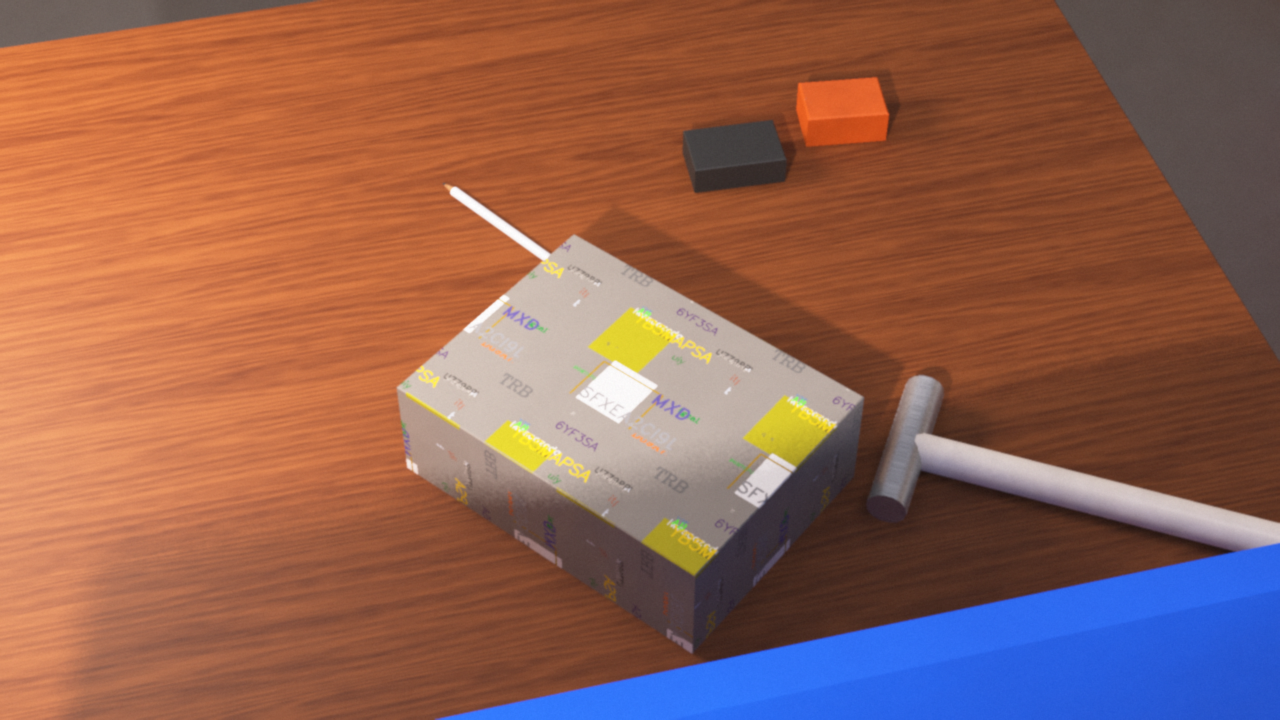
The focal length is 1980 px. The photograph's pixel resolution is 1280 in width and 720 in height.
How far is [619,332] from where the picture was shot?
1306mm

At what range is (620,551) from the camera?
47.83 inches

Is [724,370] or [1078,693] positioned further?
[724,370]

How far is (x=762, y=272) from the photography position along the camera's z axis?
146.0 cm

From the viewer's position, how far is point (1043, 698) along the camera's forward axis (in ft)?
2.502

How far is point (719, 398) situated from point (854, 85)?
0.393 metres

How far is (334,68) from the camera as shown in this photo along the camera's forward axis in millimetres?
1615

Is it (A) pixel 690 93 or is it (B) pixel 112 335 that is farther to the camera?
(A) pixel 690 93

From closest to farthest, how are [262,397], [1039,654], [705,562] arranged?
[1039,654] → [705,562] → [262,397]

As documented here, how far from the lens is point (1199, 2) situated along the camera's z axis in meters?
3.113

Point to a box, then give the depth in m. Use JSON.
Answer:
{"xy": [734, 156], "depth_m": 1.508}

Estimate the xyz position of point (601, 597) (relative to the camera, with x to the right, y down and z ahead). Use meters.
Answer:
(-0.025, 0.151, 1.265)

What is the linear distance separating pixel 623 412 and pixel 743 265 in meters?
0.246

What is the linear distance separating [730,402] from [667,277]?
0.214 metres

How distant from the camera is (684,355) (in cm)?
129.2

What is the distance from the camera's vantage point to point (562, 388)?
1.273 meters

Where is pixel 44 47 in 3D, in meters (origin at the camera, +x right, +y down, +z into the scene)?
(-0.490, -0.257, 1.632)

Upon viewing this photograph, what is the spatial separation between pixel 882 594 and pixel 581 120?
49.9cm

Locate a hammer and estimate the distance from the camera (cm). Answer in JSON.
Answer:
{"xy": [1039, 482], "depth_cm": 129.9}
